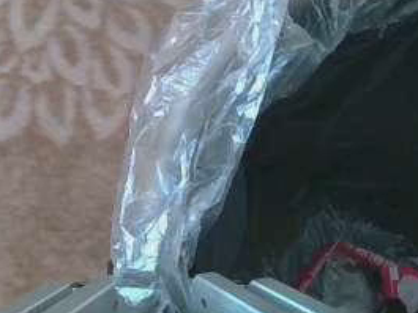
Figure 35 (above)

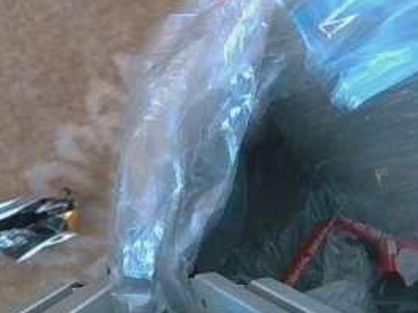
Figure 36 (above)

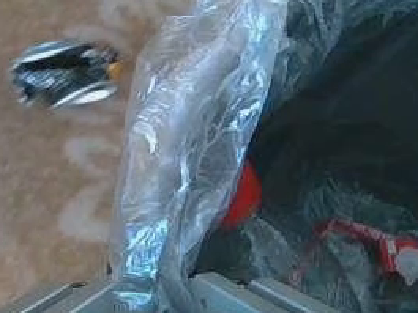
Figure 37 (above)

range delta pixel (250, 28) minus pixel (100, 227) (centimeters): -28.2
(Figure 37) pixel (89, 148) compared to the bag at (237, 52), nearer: bag at (237, 52)
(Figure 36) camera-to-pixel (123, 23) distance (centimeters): 58.4
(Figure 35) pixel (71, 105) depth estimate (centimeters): 52.1
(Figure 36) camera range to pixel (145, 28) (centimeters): 58.7
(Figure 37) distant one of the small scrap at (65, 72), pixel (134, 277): small scrap at (65, 72)
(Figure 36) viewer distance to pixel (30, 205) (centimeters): 43.4
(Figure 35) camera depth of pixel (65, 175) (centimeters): 49.5
